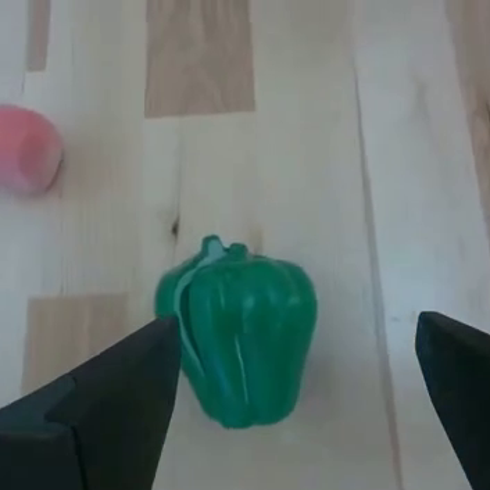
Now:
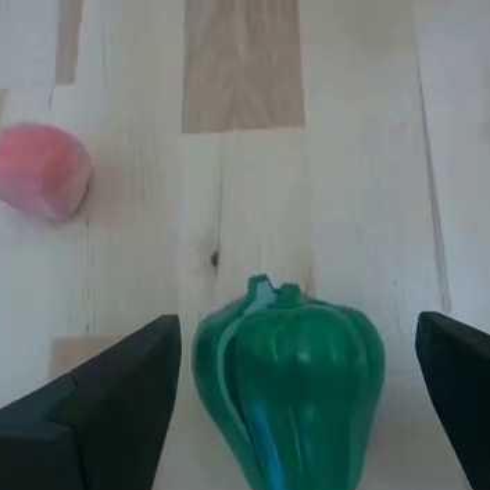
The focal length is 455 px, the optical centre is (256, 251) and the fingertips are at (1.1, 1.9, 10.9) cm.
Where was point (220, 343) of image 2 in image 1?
[176, 290]
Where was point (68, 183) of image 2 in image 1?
[42, 161]
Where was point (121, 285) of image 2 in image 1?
[92, 251]
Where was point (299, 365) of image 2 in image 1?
[244, 307]
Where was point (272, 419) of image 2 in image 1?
[222, 354]
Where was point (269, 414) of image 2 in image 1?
[219, 349]
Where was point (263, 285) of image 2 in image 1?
[214, 243]
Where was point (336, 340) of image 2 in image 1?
[275, 287]
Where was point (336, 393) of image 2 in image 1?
[275, 329]
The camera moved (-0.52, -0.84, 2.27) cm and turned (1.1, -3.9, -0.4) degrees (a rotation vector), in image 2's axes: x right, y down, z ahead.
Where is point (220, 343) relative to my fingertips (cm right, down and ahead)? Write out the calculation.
Match in image 1: (176, 290)
Lens distortion: small
Corrected for the turn = (176, 290) rotated by (-1.1, 3.9, 0.4) degrees = (207, 298)
Parallax in y = 298 - 343 = -45 px
Pixels from centre = 298 - 251 = 47 px
Depth = (focal length * move down - pixels from centre * move ahead) / parallax = (455 * (-0.84) - 47 * 2.27) / (-45) = (-382.2 - 106.69) / (-45) = -488.89 / (-45) = 10.9 cm
Right of the camera = (x - centre x) * depth / focal length = (220 - 256) * 10.9 / 455 = -0.9 cm
Down from the camera = (y - centre y) * depth / focal length = (343 - 251) * 10.9 / 455 = 2.2 cm
From the fingertips = (right, down, depth) - fingertips = (-0.9, 2.2, 10.9) - (1.1, 1.9, 10.9) = (-2.0, 0.3, 0.0) cm
Is that point where the fingertips would close? yes
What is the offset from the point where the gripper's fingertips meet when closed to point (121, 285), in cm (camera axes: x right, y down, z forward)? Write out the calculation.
Match in image 1: (92, 251)
Lens distortion: small
Corrected for the turn = (92, 251) rotated by (-1.1, 3.9, 0.4) degrees = (126, 259)
Parallax in y = 259 - 285 = -26 px
Pixels from centre = 259 - 251 = 8 px
Depth = (focal length * move down - pixels from centre * move ahead) / parallax = (455 * (-0.84) - 8 * 2.27) / (-26) = (-382.2 - 18.16) / (-26) = -400.36 / (-26) = 15.4 cm
Right of the camera = (x - centre x) * depth / focal length = (121 - 256) * 15.4 / 455 = -4.6 cm
Down from the camera = (y - centre y) * depth / focal length = (285 - 251) * 15.4 / 455 = 1.2 cm
From the fingertips = (right, down, depth) - fingertips = (-4.6, 1.2, 15.4) - (1.1, 1.9, 10.9) = (-5.7, -0.7, 4.5) cm
Is that point where the fingertips would close? no
